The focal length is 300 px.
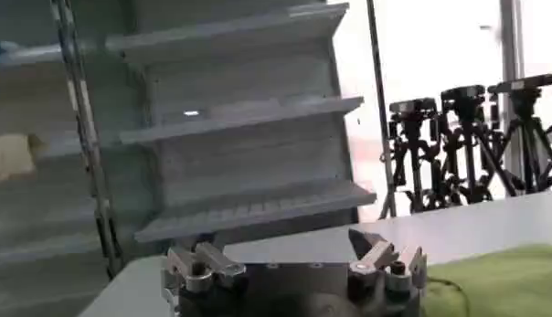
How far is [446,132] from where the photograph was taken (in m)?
1.27

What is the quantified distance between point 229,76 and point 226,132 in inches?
10.84

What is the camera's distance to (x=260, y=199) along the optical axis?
4.277 feet

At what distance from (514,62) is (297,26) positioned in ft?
4.60

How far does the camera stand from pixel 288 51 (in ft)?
4.81

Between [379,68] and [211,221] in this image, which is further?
[211,221]

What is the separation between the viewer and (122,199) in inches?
42.06

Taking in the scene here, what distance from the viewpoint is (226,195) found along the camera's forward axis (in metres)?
1.46

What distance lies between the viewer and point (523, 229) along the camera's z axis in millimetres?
534

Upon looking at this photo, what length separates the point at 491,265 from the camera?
1.432ft

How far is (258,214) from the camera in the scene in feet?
3.70

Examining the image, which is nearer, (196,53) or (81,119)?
(81,119)

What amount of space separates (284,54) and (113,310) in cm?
128.1

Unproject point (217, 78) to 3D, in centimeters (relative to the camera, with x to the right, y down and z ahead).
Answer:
(-28.0, -38.7, 145.3)

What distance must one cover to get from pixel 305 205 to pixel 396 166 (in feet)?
1.74

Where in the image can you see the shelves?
(243,127)

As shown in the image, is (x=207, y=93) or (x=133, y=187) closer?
(x=133, y=187)

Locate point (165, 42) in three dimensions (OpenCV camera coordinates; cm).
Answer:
(-39.9, -42.0, 108.5)
